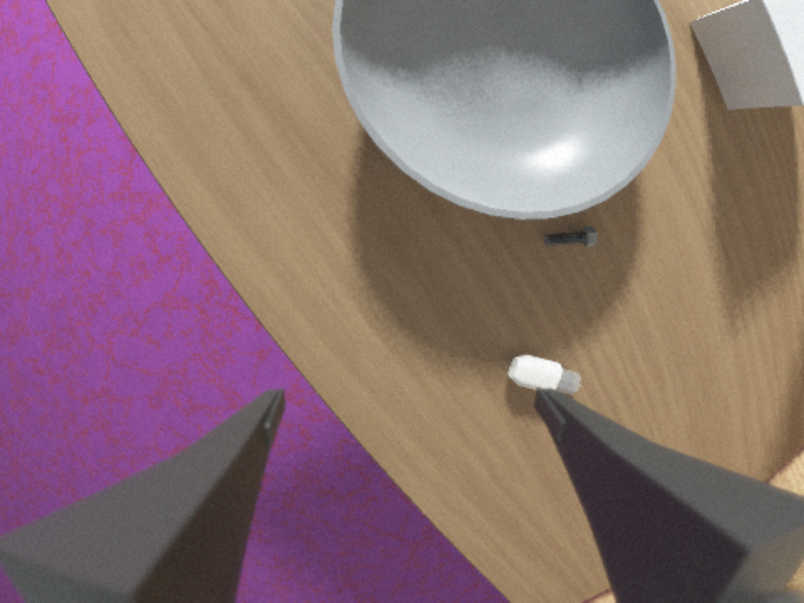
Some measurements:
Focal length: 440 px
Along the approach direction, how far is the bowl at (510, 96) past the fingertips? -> 115 millimetres
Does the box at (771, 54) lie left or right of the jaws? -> Right
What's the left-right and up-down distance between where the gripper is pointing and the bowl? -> 56 millimetres to the right / 95 millimetres up
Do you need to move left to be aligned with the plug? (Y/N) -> N
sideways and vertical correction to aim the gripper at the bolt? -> 94 millimetres to the right / 27 millimetres up
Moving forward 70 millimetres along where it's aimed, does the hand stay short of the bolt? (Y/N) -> Y
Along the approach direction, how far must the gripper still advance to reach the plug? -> 108 millimetres
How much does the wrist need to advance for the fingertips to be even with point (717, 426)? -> 118 millimetres
